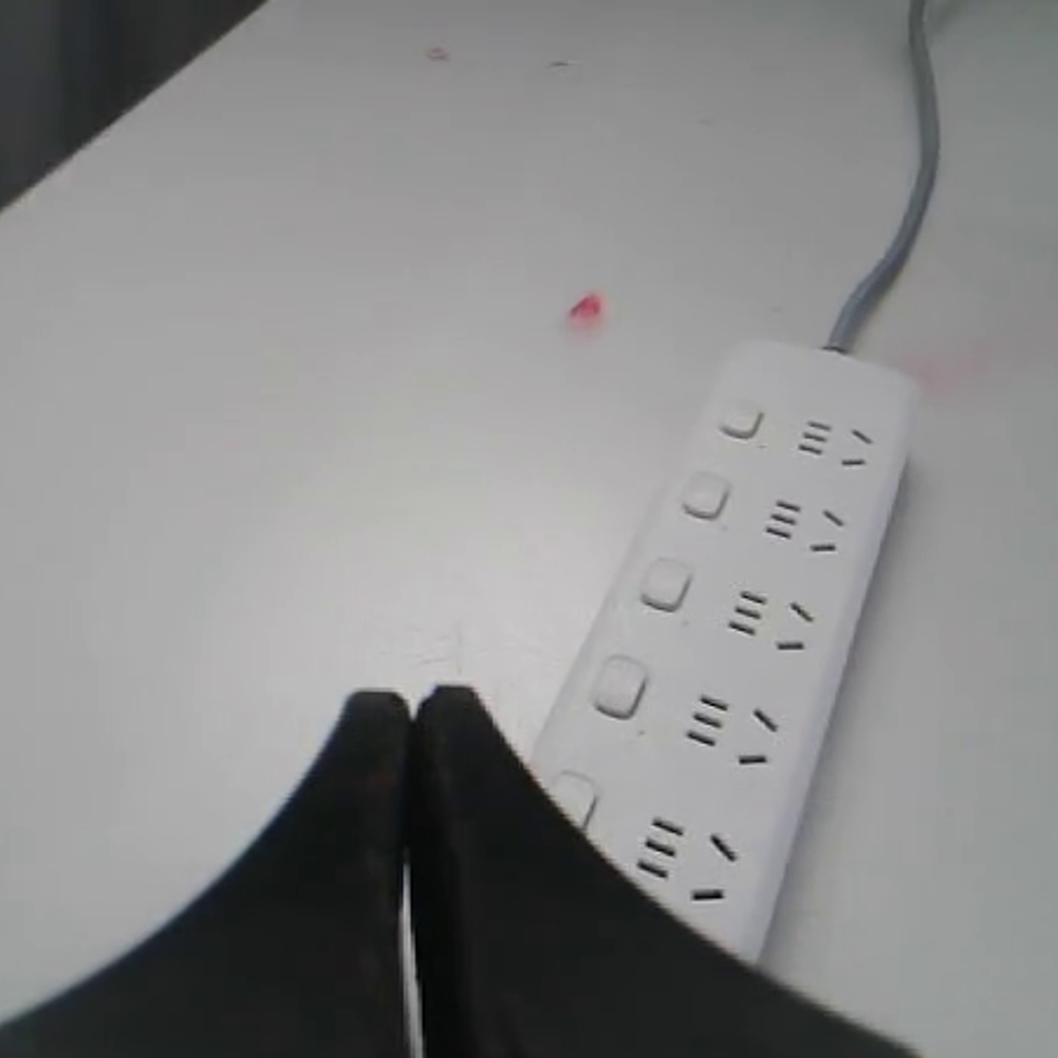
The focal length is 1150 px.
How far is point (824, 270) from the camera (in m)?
0.515
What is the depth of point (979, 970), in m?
0.305
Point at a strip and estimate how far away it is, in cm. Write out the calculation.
Location: (763, 606)
Endpoints: (606, 599), (842, 670)
Size in the image = √((842 − 606)² + (670 − 599)²) = 246 px
Actual size ≈ 6.9 cm
Distance from the camera = focal length × actual size / size in the image = 1150 × 6.9 / 246 = 32.3 cm
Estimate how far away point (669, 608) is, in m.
0.349
